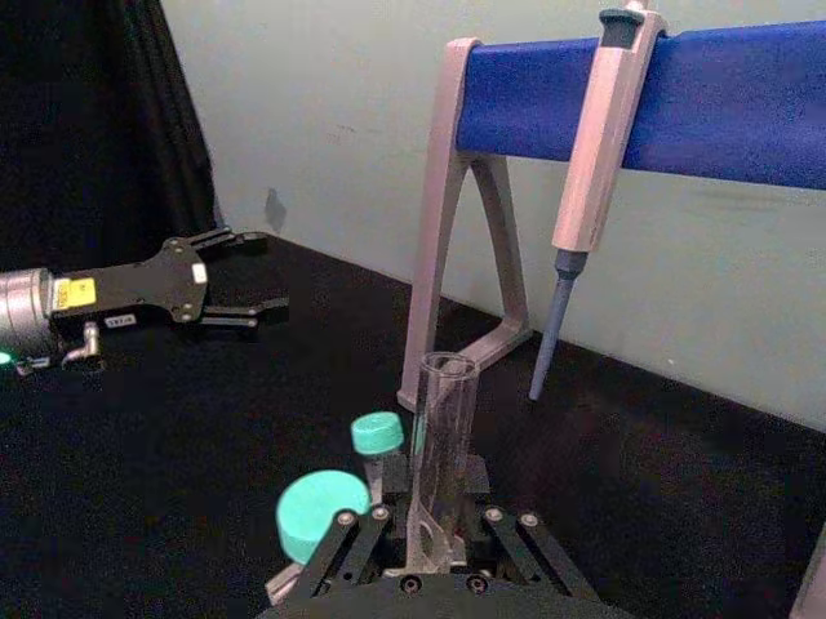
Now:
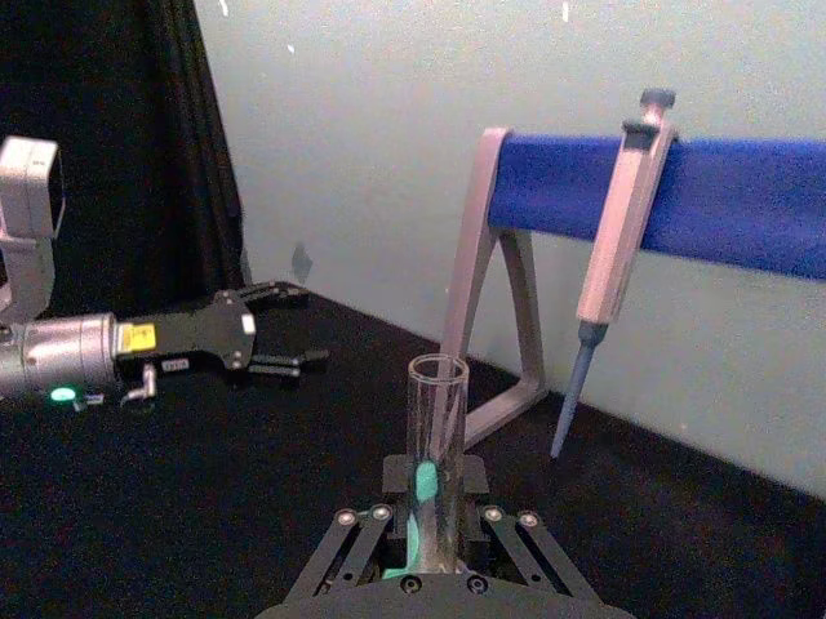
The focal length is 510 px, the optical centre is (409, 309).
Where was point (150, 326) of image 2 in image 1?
[89, 281]
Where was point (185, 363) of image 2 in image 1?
[131, 318]
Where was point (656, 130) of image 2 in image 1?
[639, 20]
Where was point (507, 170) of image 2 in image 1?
[475, 87]
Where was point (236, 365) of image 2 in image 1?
[186, 318]
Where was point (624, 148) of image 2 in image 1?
[602, 44]
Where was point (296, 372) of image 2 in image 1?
[252, 322]
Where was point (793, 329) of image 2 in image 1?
[788, 253]
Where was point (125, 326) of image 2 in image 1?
[61, 282]
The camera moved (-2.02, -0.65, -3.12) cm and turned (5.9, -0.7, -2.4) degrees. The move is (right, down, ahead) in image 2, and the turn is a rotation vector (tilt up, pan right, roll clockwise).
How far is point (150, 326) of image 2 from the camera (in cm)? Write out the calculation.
Same point in image 1: (89, 281)
Lens distortion: small
Corrected for the turn = (89, 281) rotated by (-5.9, 0.7, 2.4) degrees = (98, 320)
Shift in x = 98 − 150 = -52 px
Pixels from centre = 98 − 409 = -311 px
Depth = (focal length × move right − pixels from centre × move ahead) ÷ shift = (510 × (-2.02) − (-311) × (-3.12)) ÷ (-52) = (-1030.2 − 970.32) ÷ (-52) = -2000.52 ÷ (-52) = 38.5 cm
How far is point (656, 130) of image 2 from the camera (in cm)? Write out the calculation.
Same point in image 1: (639, 20)
Lens distortion: small
Corrected for the turn = (639, 20) rotated by (-5.9, 0.7, 2.4) degrees = (645, 94)
Shift in y = 94 − 130 = -36 px
Pixels from centre = 94 − 309 = -215 px
Depth = (focal length × move down − pixels from centre × move ahead) ÷ shift = (510 × (-0.65) − (-215) × (-3.12)) ÷ (-36) = (-331.5 − 670.8) ÷ (-36) = -1002.3 ÷ (-36) = 27.8 cm
